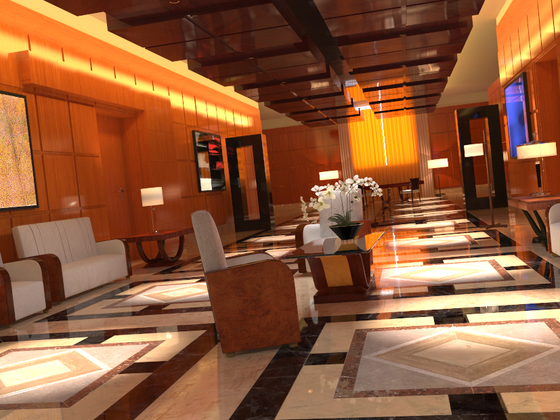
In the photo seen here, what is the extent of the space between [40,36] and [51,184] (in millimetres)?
2071

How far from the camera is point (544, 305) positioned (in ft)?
14.4

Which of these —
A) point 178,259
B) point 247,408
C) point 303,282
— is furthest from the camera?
point 178,259

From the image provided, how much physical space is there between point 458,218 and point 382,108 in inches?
313

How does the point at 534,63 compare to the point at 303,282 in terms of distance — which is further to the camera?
the point at 534,63

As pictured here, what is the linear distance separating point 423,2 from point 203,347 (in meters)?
5.67

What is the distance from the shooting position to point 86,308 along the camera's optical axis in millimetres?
6440

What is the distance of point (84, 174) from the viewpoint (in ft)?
29.8

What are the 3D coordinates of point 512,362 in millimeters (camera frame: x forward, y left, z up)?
(3233, -1257, -820)

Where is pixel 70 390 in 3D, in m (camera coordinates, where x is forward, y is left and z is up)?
(3.60, 1.24, -1.07)

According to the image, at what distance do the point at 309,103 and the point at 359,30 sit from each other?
25.1ft

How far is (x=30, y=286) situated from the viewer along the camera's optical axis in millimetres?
6125

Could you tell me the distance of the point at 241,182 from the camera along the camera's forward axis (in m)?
15.9

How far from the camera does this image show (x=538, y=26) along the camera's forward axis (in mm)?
8979

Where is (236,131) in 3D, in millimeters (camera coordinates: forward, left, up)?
(17617, 1272, 2299)

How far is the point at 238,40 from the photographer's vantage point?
881 centimetres

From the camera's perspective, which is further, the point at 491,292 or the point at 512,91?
the point at 512,91

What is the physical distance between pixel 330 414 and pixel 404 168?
24038 mm

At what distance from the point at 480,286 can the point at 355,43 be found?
572cm

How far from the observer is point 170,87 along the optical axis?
12.9 meters

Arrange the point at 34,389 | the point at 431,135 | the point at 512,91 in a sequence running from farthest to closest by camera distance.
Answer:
the point at 431,135 → the point at 512,91 → the point at 34,389

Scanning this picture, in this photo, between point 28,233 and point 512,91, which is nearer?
point 28,233

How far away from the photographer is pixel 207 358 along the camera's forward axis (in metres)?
3.98
